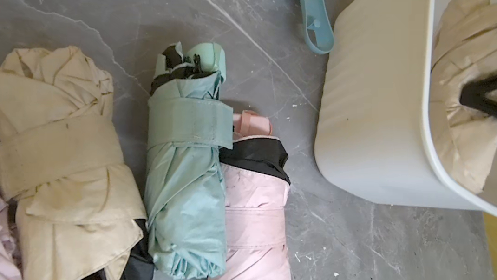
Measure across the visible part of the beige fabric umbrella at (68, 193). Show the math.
Physical size: about 12.4 cm
Opposite edges: (33, 49), (89, 274)
Apparent size = sqrt((89 - 33)^2 + (274 - 49)^2) = 232 px
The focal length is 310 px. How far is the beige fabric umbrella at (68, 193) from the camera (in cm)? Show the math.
Distance from the camera = focal length * physical size / apparent size = 310 * 12.4 / 232 = 16.6 cm
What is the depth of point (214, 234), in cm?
20.4
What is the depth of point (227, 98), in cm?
29.6
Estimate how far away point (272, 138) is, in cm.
26.6
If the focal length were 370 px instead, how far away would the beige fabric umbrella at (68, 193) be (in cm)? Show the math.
Distance from the camera = focal length * physical size / apparent size = 370 * 12.4 / 232 = 19.8 cm
